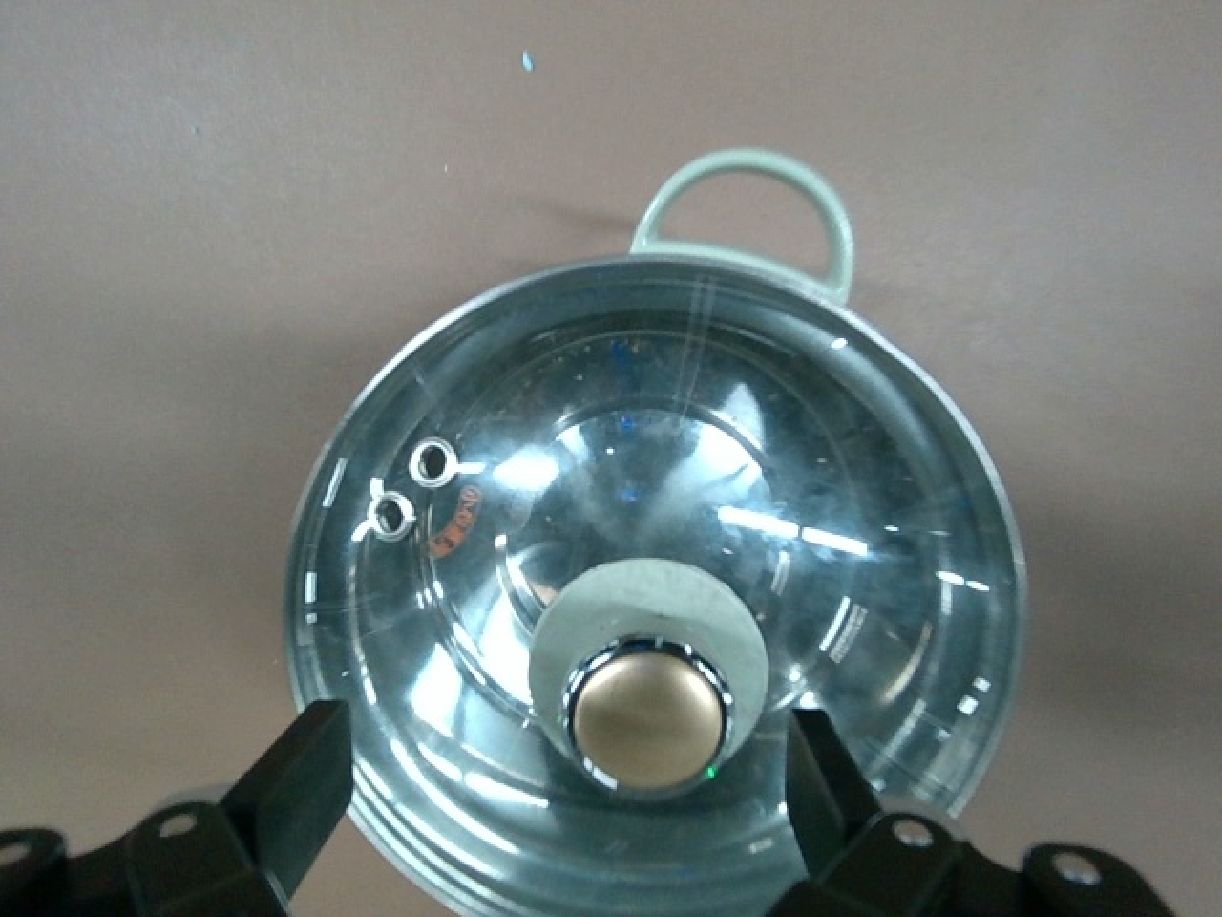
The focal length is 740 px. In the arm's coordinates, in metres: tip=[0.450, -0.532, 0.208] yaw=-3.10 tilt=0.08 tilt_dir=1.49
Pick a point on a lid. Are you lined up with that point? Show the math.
Lid: pixel (697, 447)
Spot straight below the gripper: (576, 701)
Offset right in the image ≈ 0.043 m
Offset up in the image ≈ 0.045 m
Image right, in the arm's axes = (cos(yaw), sin(yaw)) = (cos(-3.10), sin(-3.10)) = (-0.999, -0.042)
Image up, in the arm's axes = (-sin(yaw), cos(yaw)) = (0.042, -0.999)
Move = offset right * image right + offset up * image up = 0.043 * (-0.999, -0.042) + 0.045 * (0.042, -0.999) = (-0.041, -0.047) m
Target = tip + move = (0.450, -0.532) + (-0.041, -0.047) = (0.409, -0.579) m
Distance to move = sqrt((-0.041)^2 + (-0.047)^2) = 0.062 m
Lined up (within 0.02 m)? 0.062 >= 0.02, so no
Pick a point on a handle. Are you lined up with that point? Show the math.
Handle: pixel (766, 163)
Spot straight below the gripper: (576, 701)
Offset right in the image ≈ 0.080 m
Offset up in the image ≈ 0.168 m
Image right, in the arm's axes = (cos(yaw), sin(yaw)) = (cos(-3.10), sin(-3.10)) = (-0.999, -0.042)
Image up, in the arm's axes = (-sin(yaw), cos(yaw)) = (0.042, -0.999)
Move = offset right * image right + offset up * image up = 0.080 * (-0.999, -0.042) + 0.168 * (0.042, -0.999) = (-0.073, -0.171) m
Target = tip + move = (0.450, -0.532) + (-0.073, -0.171) = (0.377, -0.703) m
Distance to move = sqrt((-0.073)^2 + (-0.171)^2) = 0.186 m
Lined up (within 0.02 m)? 0.186 >= 0.02, so no
